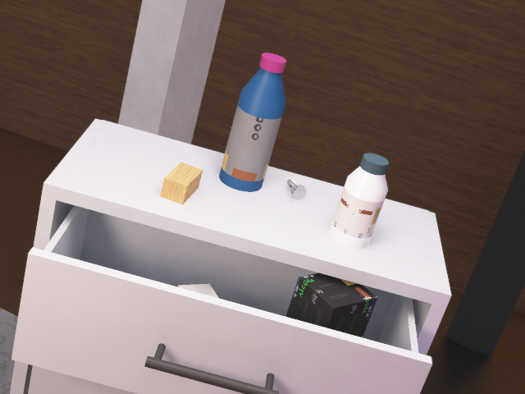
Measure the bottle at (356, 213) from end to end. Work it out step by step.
Actual size ≈ 11.2 cm
Endpoints: (346, 246), (377, 154)
Size in pixels = √((377 − 346)² + (246 − 154)²) = 97 px
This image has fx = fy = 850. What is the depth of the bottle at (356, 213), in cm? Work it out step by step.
Distance = focal length × actual size / size in pixels = 850 × 11.2 / 97 = 98.1 cm
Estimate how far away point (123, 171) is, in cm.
101.4
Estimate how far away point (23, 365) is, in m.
1.048
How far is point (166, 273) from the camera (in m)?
1.092
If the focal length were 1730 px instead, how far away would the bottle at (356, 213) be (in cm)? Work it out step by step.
Distance = focal length × actual size / size in pixels = 1730 × 11.2 / 97 = 199.8 cm
